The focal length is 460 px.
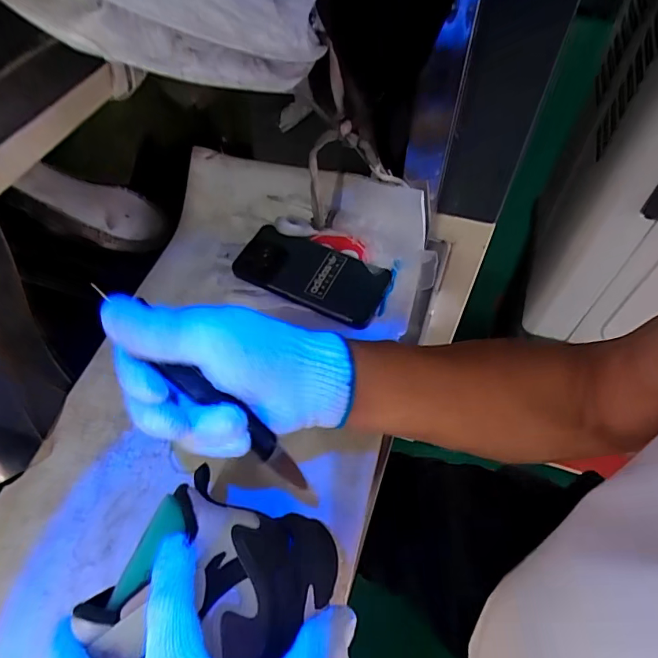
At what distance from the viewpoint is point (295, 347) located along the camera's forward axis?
295 millimetres

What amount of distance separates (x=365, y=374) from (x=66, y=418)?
0.29 metres

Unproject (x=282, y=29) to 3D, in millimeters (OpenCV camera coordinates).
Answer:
(-28, -178, 274)

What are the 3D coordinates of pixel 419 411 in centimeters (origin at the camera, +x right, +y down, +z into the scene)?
(6.5, 6.0, 33.2)

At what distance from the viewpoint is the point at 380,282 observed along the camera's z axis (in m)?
0.50

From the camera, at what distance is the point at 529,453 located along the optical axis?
0.36 metres

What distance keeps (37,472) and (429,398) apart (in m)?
0.34

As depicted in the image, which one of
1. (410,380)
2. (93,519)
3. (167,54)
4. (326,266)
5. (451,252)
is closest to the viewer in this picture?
(167,54)

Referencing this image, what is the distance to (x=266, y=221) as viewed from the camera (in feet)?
1.82

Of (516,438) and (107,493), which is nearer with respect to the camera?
(516,438)

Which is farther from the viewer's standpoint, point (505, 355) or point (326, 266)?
point (326, 266)

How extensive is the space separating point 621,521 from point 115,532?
0.35 metres

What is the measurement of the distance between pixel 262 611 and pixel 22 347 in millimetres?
288

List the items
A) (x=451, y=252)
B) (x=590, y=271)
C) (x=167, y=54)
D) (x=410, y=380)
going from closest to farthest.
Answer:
(x=167, y=54), (x=410, y=380), (x=451, y=252), (x=590, y=271)

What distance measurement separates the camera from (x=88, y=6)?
235mm

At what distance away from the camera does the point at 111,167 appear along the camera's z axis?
60.6 cm

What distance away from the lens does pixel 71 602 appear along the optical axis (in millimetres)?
345

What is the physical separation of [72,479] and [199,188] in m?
0.34

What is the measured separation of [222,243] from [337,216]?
0.14 metres

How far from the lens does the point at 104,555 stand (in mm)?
363

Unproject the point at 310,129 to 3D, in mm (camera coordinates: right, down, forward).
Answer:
(-19, -205, 474)

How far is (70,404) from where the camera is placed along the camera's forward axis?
1.405 ft
